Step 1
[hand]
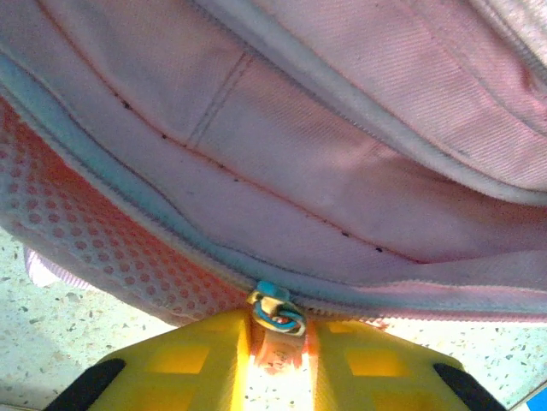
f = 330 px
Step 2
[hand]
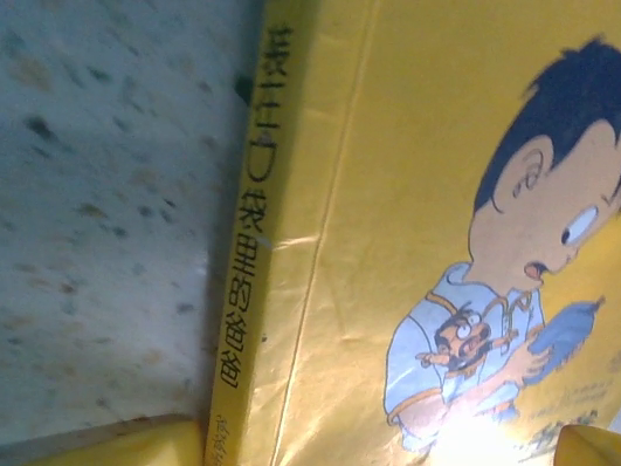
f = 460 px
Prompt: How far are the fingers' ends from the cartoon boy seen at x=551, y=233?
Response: 59 mm

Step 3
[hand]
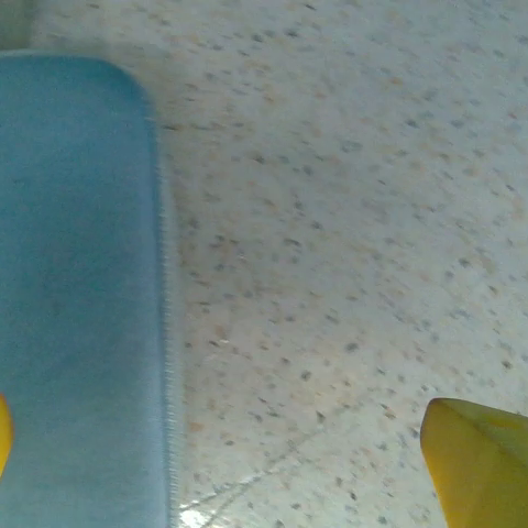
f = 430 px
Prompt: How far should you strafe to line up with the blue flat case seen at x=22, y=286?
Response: Left: 52 mm

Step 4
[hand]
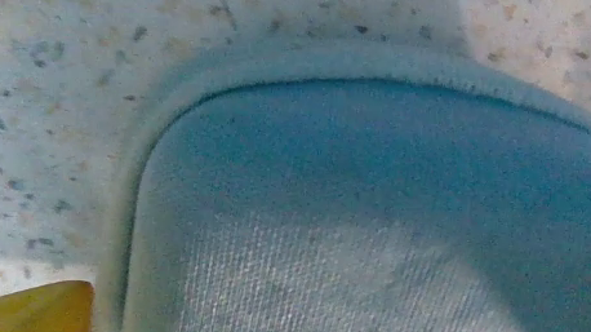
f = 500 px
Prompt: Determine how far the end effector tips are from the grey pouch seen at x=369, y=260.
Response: 28 mm

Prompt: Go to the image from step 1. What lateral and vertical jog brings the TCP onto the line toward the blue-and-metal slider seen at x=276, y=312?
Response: Left: 0 mm, then up: 13 mm

